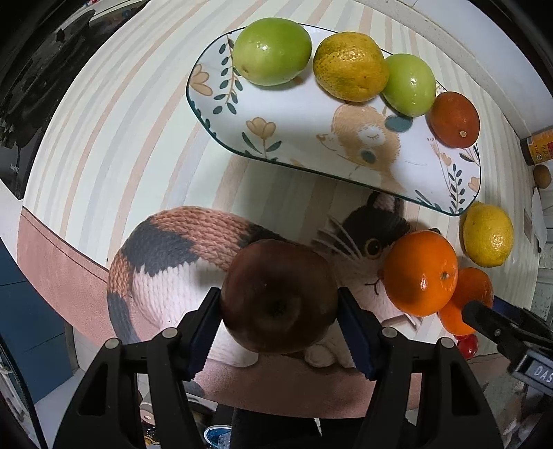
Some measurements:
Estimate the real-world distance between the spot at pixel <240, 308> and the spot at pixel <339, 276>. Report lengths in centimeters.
Best guess: 8.5 cm.
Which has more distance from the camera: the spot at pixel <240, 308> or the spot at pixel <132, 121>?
I think the spot at pixel <132, 121>.
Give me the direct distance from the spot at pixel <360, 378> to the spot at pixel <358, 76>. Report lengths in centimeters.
Roughly 23.9 cm.
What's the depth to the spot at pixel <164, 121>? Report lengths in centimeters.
13.9 cm or so.
